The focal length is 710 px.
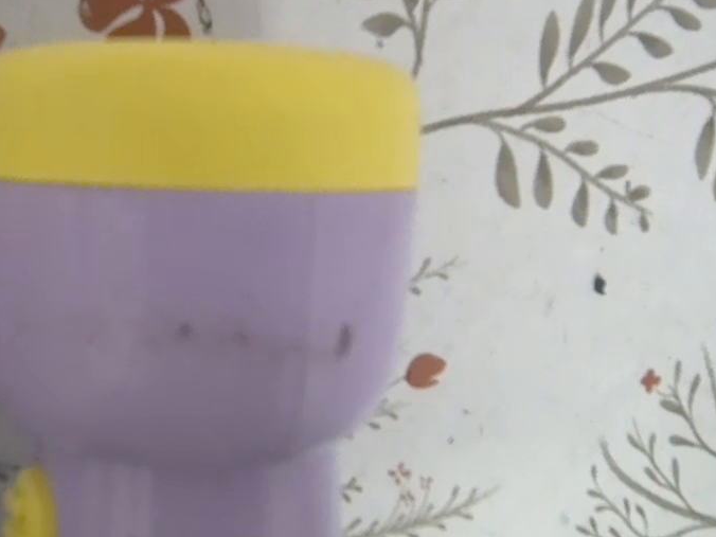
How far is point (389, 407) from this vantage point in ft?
0.384

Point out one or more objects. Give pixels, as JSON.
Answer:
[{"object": "lilac plastic flashlight", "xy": [173, 393]}]

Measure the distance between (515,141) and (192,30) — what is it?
0.183 feet

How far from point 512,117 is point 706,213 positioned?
0.046 m

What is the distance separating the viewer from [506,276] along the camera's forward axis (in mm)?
125

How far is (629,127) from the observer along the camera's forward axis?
0.134m

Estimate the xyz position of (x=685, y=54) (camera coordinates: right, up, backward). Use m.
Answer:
(0.053, 0.035, -0.139)

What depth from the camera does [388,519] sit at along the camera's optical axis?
0.119 meters

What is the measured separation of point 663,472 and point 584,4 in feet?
0.264

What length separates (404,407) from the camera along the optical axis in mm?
119

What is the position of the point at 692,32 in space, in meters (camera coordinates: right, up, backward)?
(0.054, 0.038, -0.139)

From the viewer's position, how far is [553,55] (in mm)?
125

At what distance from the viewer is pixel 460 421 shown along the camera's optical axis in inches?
4.90

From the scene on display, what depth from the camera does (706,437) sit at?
0.502 ft

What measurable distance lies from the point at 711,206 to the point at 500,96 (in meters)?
0.049
